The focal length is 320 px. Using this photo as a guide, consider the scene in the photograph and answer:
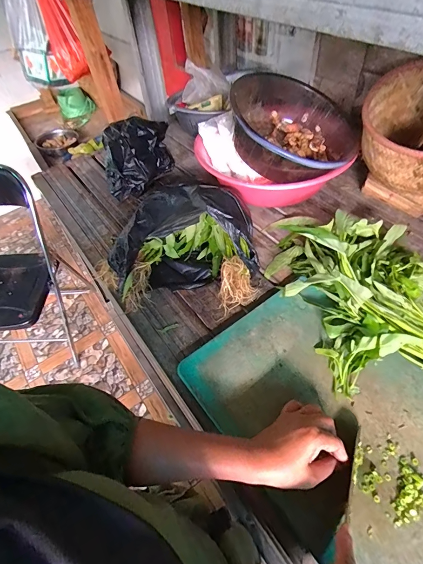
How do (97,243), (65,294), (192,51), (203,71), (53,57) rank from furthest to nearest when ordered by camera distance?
(65,294) > (192,51) > (53,57) > (203,71) > (97,243)

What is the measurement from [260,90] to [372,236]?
53.7 cm

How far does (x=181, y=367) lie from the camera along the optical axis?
50.2cm

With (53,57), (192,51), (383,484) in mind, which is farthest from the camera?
(192,51)

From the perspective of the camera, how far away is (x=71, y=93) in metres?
2.003

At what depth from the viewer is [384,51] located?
0.831 metres

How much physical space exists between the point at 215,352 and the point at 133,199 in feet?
1.520

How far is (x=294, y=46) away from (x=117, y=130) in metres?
0.702

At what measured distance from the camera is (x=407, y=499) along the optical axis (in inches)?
14.91

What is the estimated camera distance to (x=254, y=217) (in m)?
0.736

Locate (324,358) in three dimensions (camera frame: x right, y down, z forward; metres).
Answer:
(0.174, 0.118, 0.497)

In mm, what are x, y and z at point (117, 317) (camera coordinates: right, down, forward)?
(-424, 160, 1433)

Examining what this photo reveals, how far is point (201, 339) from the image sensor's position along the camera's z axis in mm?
548

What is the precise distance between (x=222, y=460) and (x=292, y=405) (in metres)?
0.122

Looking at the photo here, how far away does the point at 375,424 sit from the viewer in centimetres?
43.6

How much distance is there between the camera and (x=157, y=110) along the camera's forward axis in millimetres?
1146

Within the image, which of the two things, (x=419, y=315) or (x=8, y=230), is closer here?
(x=419, y=315)

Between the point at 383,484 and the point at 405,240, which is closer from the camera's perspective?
the point at 383,484

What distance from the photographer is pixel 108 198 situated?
82.0 cm

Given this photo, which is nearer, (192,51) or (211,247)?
(211,247)

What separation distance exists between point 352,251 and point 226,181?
0.982 ft

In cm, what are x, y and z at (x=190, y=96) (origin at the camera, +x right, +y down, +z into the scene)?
(-6.3, -55.8, 94.8)

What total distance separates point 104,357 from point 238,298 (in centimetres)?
119.3
